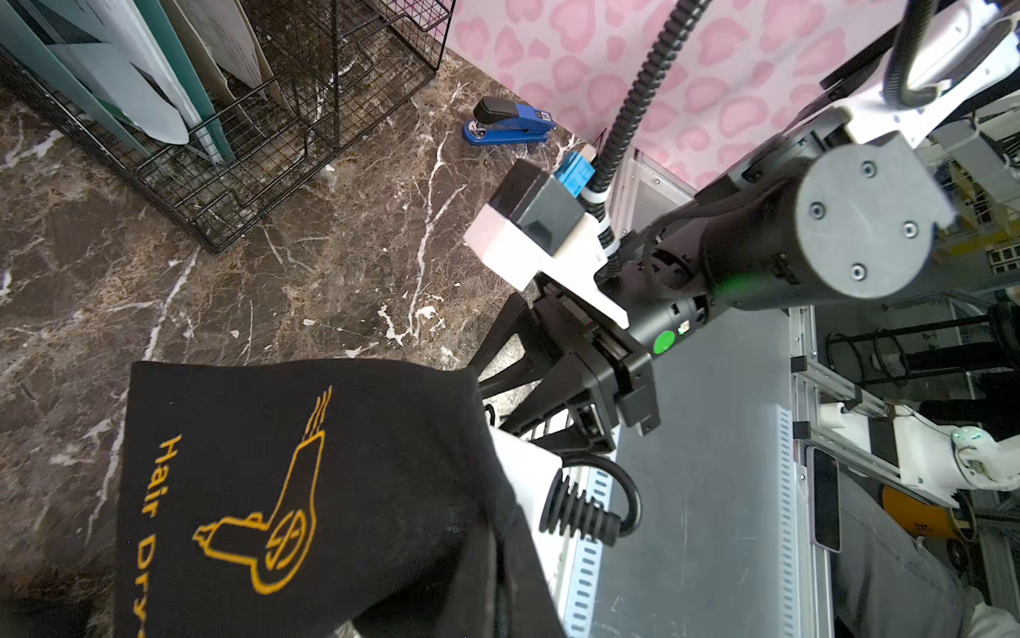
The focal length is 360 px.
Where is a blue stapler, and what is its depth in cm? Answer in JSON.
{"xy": [507, 122], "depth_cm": 53.9}
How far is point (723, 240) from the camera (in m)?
0.176
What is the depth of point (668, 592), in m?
0.479
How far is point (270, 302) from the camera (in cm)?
39.0
